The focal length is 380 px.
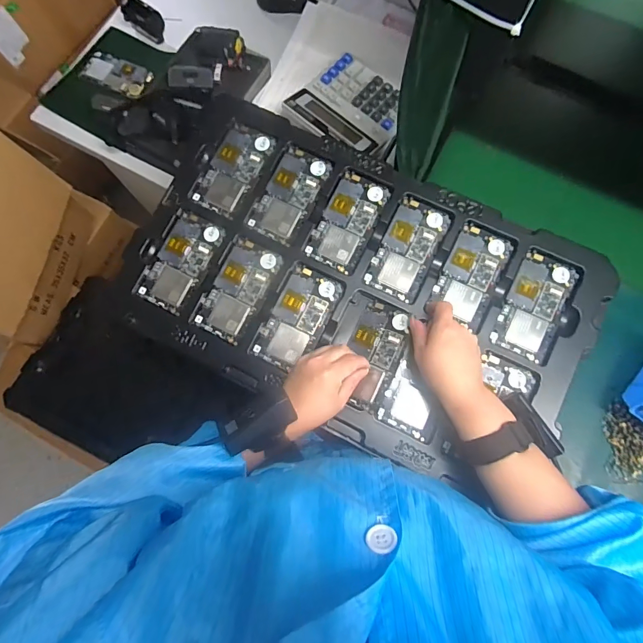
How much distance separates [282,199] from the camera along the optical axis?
1.598 ft

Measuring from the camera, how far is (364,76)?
599 millimetres

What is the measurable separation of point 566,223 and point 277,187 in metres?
0.501

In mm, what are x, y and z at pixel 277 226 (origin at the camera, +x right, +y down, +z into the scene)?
(-56, -121, 482)

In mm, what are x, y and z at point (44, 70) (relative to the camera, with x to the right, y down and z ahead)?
(-703, -638, 955)

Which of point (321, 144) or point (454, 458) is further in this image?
point (321, 144)

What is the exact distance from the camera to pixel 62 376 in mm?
843

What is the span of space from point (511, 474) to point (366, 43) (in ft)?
2.243

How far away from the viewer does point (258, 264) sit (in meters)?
0.475

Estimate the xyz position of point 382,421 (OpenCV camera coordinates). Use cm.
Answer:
(7.1, 11.6, 44.0)

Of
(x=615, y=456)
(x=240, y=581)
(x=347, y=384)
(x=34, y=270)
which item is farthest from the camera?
(x=34, y=270)

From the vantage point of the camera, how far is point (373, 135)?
58.3 cm

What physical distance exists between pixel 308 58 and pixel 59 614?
74.3 centimetres

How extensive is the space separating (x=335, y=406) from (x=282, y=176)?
30.0 cm

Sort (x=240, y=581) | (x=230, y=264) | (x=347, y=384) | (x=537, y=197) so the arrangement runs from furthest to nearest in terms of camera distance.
1. (x=537, y=197)
2. (x=230, y=264)
3. (x=347, y=384)
4. (x=240, y=581)

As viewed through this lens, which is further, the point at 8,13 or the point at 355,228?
the point at 8,13

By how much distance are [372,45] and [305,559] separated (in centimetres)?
73.7

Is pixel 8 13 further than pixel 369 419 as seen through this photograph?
Yes

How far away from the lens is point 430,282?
464 mm

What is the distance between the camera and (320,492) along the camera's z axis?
0.890ft

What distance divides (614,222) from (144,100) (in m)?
0.819

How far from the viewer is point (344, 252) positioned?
473 mm

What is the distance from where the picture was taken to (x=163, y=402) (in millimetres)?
853
